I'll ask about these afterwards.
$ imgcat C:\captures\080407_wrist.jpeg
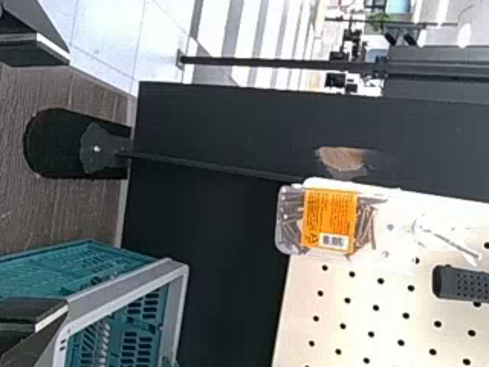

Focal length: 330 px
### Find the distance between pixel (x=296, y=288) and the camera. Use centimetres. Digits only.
38.5

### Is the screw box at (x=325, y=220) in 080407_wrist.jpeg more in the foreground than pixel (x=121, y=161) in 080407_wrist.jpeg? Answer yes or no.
Yes

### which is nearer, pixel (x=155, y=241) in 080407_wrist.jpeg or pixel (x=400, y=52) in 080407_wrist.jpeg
pixel (x=155, y=241) in 080407_wrist.jpeg

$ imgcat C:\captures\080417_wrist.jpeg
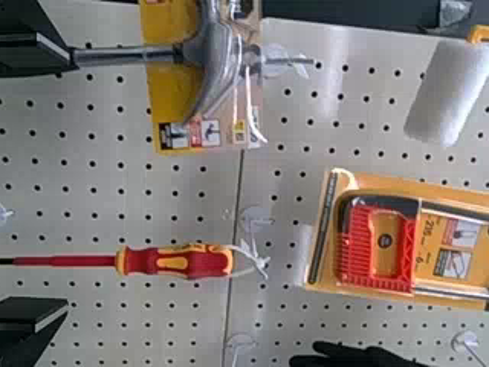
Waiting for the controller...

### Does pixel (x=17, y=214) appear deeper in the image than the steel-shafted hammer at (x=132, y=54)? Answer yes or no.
Yes

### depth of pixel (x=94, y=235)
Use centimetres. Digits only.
36.2

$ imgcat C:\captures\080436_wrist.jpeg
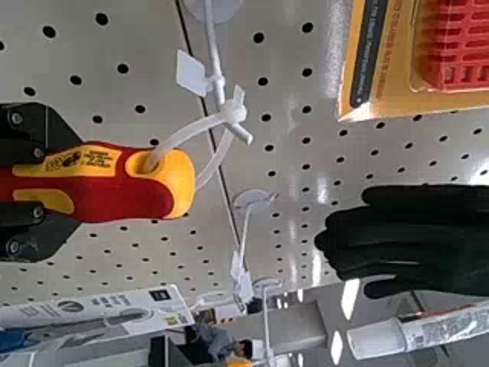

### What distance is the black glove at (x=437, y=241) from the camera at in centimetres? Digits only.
23.0

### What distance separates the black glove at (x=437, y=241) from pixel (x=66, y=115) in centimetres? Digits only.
26.1

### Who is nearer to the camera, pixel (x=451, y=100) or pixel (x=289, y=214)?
pixel (x=451, y=100)

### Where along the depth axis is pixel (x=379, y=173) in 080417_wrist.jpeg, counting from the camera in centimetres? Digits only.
38.9

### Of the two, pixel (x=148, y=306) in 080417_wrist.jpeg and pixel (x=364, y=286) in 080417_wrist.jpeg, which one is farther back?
pixel (x=148, y=306) in 080417_wrist.jpeg

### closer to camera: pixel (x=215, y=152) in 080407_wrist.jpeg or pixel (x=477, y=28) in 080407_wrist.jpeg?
pixel (x=215, y=152) in 080407_wrist.jpeg

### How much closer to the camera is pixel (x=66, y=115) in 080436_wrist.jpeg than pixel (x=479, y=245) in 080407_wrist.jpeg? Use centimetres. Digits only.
12.8

